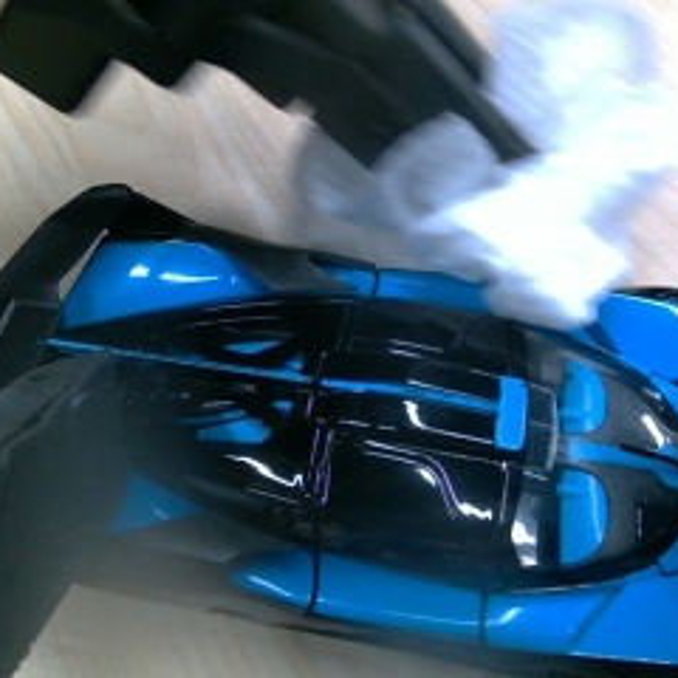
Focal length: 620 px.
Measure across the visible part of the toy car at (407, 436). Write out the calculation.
Physical span ≈ 6.3 cm
Edges: (371, 638), (437, 274)
Span in the image = √((437 − 371)² + (638 − 274)²) = 370 px
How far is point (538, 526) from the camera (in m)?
0.09
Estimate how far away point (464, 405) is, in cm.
9.0
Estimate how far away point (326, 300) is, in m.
0.10
